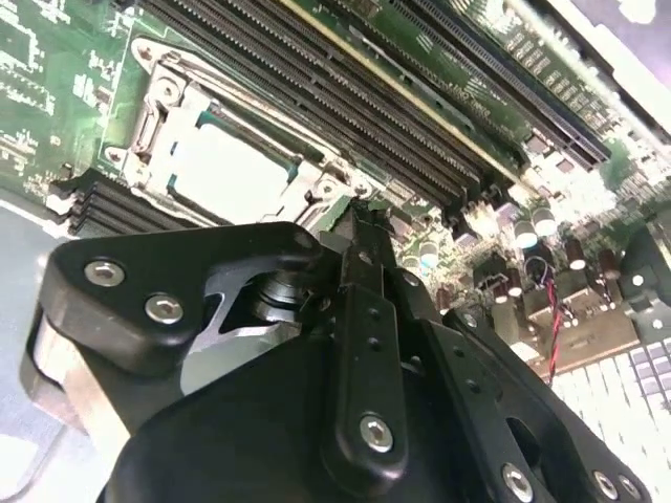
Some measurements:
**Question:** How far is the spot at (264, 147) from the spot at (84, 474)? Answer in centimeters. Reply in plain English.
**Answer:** The 3D distance between the spot at (264, 147) and the spot at (84, 474) comes to 15.4 centimetres.

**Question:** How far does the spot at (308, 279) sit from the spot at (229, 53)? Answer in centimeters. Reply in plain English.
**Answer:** The spot at (308, 279) lies at a distance from the spot at (229, 53) of about 8.4 centimetres.

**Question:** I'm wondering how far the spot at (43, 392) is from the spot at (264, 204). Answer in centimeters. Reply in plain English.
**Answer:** The 3D distance between the spot at (264, 204) and the spot at (43, 392) comes to 11.6 centimetres.

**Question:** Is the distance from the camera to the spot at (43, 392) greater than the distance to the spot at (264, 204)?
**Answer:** no

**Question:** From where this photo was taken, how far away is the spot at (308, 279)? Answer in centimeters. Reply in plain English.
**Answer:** The distance from the camera to the spot at (308, 279) comes out to 11.2 centimetres.

